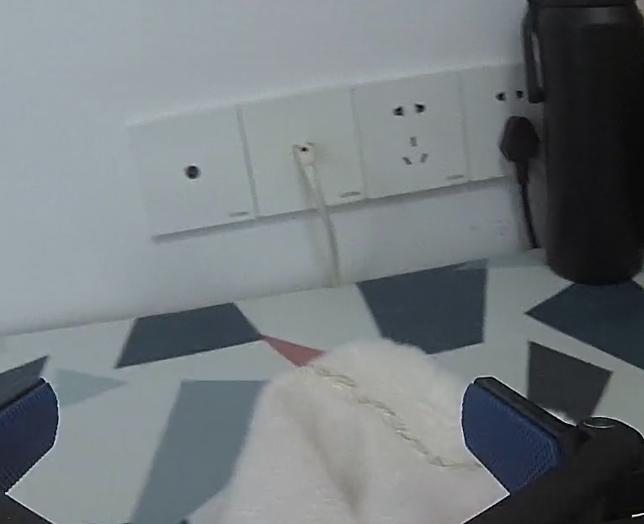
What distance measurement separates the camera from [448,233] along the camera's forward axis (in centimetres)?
51.9

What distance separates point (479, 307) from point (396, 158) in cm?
13.4

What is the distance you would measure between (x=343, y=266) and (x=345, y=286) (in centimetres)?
1.9

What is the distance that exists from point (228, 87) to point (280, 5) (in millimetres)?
74

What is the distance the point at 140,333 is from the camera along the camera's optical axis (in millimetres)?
476

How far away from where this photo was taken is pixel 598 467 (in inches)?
3.12

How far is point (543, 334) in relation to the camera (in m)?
0.400

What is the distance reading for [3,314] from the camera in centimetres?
50.1

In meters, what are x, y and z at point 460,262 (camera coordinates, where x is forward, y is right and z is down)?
(0.531, 0.119, 0.001)

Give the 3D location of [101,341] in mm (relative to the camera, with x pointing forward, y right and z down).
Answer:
(473, -172, 64)

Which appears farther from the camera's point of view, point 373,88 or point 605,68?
point 373,88

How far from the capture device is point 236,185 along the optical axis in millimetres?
482

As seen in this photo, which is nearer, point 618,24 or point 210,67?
point 618,24

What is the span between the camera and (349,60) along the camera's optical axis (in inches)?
18.28

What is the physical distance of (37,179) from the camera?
1.530 ft

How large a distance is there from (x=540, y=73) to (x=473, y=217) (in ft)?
0.452

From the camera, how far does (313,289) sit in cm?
50.9

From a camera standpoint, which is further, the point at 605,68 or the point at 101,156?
the point at 101,156

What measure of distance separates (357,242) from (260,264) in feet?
0.264

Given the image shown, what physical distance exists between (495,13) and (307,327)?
28.6 cm

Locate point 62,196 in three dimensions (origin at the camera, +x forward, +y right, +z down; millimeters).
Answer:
(474, -207, -51)
